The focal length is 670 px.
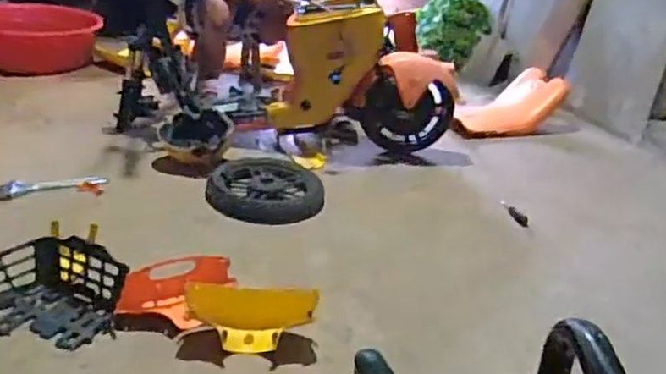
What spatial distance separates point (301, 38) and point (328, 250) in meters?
0.778

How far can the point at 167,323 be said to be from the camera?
149.6cm

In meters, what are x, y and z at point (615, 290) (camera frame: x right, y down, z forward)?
(0.896, 0.329, 2.116)

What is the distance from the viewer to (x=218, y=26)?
2.661 meters

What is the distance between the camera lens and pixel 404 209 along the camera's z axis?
7.808ft

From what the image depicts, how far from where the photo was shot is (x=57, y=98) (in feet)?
8.446

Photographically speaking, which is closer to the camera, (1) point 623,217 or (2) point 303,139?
(1) point 623,217

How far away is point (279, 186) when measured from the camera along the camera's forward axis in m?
2.219

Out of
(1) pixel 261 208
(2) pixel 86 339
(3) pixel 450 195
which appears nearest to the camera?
(2) pixel 86 339

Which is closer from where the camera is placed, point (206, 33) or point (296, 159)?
point (296, 159)

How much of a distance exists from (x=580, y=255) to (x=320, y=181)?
89.9 centimetres

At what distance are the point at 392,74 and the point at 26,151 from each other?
1.386 m

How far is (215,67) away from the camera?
109.47 inches

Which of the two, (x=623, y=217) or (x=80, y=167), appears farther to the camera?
(x=80, y=167)

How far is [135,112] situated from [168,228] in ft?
1.672

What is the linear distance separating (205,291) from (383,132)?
1.300 meters

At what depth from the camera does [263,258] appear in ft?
7.463

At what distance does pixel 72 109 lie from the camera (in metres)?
2.628

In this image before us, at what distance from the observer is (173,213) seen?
7.499ft

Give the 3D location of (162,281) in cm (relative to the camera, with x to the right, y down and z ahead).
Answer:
(-40.4, 22.4, 158.4)

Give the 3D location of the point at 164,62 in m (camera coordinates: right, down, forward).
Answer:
(-0.628, -0.466, 2.487)

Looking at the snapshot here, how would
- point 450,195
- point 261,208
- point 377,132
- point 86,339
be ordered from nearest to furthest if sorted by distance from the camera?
point 86,339 < point 261,208 < point 450,195 < point 377,132

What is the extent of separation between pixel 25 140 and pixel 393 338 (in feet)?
5.274
